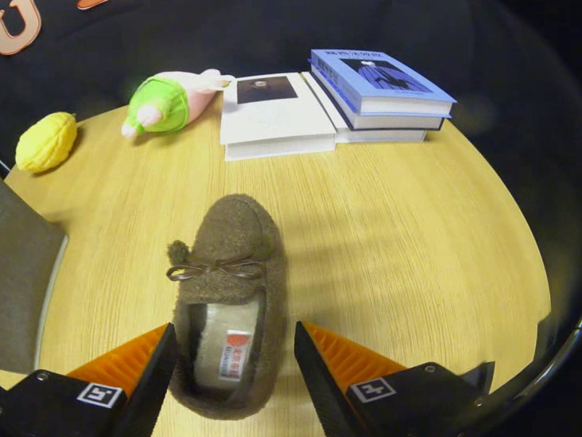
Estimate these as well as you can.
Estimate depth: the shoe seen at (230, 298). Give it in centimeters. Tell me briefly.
About 17.0 cm from the camera.
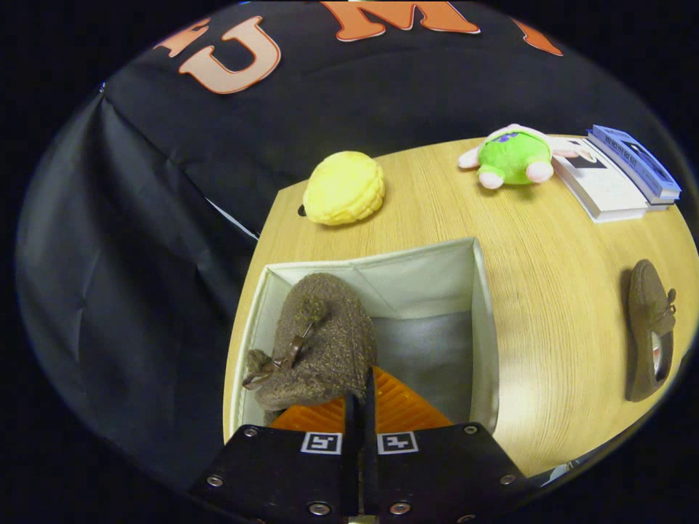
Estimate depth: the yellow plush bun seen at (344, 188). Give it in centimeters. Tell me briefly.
About 37.9 cm from the camera.
